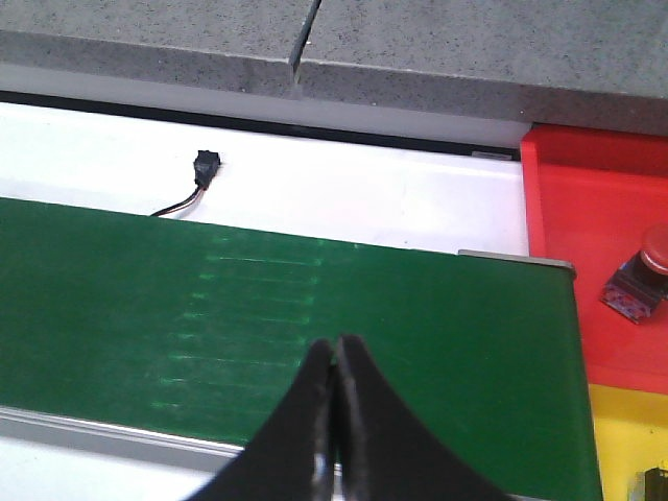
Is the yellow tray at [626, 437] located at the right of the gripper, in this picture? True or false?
true
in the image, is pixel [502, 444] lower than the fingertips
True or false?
true
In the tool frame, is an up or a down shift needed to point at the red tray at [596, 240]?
down
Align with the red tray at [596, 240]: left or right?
right
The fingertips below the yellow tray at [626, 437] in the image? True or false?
false
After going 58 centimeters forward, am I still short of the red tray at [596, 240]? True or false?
false
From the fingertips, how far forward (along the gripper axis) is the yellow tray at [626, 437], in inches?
around 7.2 inches
